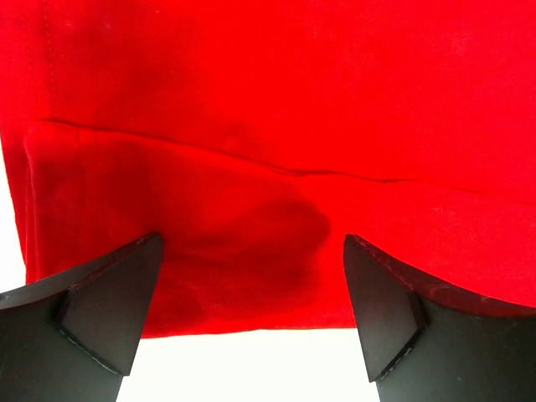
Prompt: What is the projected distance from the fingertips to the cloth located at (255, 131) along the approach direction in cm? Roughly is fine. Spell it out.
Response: Three centimetres.

